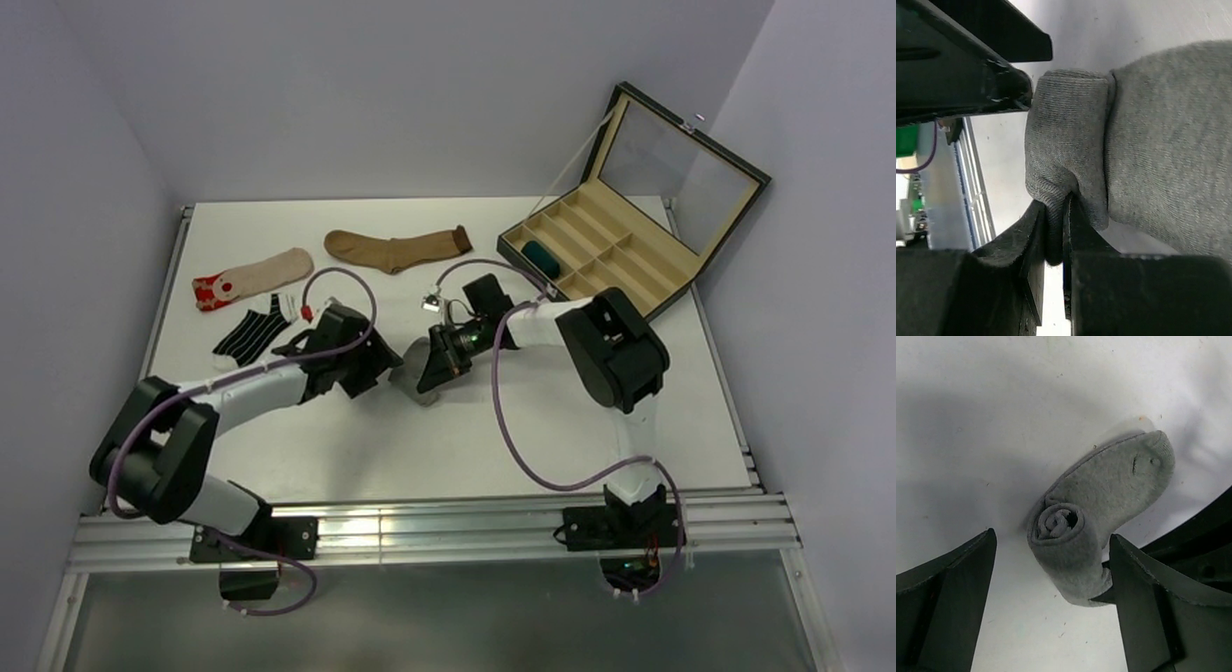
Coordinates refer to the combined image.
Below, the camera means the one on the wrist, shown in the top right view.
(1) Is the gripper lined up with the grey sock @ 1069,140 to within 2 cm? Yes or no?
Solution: no
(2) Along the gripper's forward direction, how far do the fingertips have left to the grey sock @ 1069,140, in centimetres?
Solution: 0.9 cm
